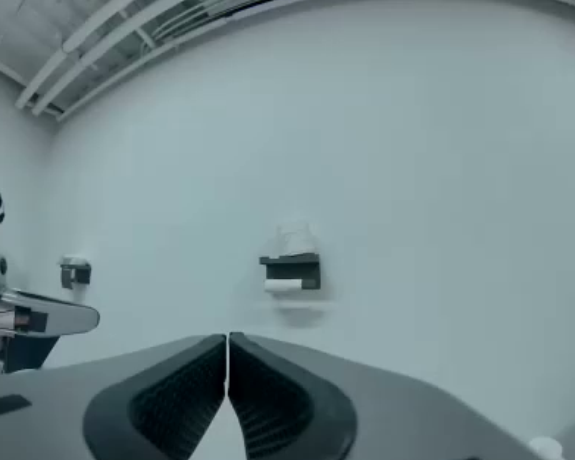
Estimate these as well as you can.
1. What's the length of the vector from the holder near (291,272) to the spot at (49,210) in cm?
184.6
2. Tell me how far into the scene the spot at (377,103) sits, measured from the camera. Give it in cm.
78.8
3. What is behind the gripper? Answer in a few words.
a plain, pale wall
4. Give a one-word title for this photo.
Gripper
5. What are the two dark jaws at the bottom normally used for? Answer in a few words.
gripping and picking up objects
